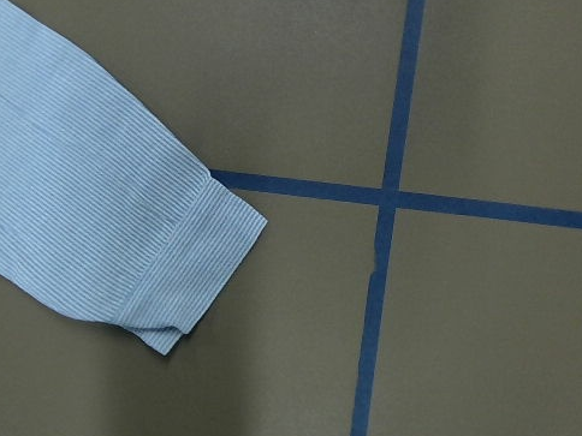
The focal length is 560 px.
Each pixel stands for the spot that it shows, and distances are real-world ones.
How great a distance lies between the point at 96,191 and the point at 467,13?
9.66 inches

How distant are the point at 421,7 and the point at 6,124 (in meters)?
0.261

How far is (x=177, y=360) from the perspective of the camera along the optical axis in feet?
1.115

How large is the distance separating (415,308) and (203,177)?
0.150m

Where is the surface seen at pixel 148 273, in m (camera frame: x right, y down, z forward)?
(-0.086, 0.033, 0.330)

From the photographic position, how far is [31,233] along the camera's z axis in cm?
33.6

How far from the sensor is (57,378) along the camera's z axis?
0.340m

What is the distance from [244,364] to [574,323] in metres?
0.198

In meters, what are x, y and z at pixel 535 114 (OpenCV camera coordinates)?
(0.143, -0.060, 0.337)

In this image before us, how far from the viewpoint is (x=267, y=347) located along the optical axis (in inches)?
13.34

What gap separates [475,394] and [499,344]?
0.034 meters

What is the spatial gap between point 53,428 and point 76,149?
17.7cm

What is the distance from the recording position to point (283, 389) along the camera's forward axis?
339mm

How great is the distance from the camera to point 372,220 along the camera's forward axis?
1.107 ft

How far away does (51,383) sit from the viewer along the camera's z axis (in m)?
0.340

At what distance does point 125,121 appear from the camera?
334mm

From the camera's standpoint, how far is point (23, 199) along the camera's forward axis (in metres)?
0.338

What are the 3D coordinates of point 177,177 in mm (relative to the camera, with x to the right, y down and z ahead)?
(-69, -25, 335)
